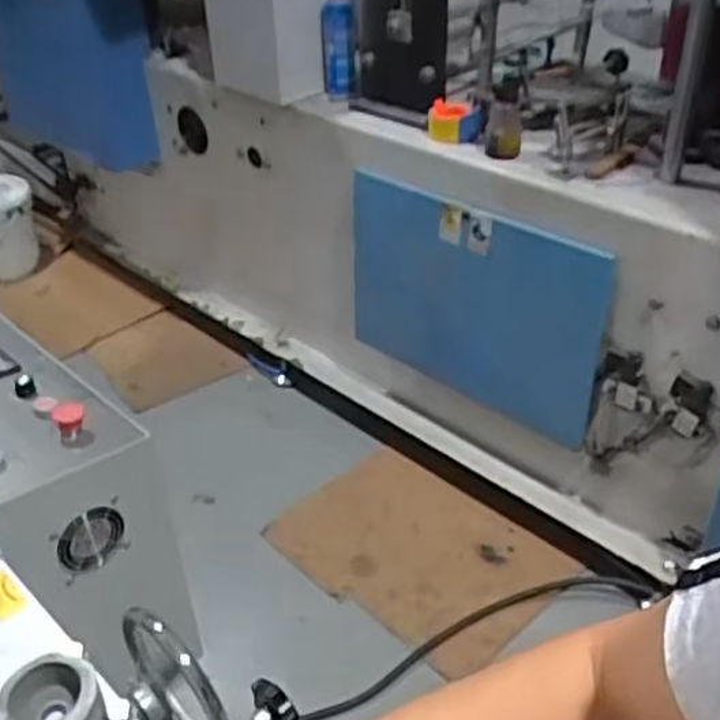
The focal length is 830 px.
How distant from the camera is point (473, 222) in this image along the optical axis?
1.519 meters

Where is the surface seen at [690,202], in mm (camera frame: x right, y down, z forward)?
(522, -248, 1303)

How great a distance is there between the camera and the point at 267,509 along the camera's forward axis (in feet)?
6.154

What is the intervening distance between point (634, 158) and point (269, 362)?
1.047 m

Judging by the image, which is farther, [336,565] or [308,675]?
[336,565]

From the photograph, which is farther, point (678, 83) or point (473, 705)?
point (678, 83)

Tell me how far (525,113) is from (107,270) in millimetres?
1487

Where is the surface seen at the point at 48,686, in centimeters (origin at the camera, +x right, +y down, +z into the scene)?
(-25.3, 26.5, 67.5)

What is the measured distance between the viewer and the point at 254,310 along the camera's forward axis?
2.318m

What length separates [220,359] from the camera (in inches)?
86.90

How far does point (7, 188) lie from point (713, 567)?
2544 mm

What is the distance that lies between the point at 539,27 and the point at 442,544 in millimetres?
1017

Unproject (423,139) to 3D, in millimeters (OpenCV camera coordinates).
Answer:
(118, -410, 1539)

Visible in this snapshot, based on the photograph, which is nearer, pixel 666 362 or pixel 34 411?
pixel 34 411

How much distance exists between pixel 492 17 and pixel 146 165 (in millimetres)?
1174

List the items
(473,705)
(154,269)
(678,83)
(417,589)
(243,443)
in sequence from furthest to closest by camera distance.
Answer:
(154,269), (243,443), (417,589), (678,83), (473,705)

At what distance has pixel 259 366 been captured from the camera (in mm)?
2150

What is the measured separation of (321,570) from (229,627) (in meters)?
0.219

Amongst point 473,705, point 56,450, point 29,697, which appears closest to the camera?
point 473,705

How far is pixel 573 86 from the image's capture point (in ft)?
5.009

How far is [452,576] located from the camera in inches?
65.11

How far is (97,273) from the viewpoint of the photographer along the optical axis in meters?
2.509

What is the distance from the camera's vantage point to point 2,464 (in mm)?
946
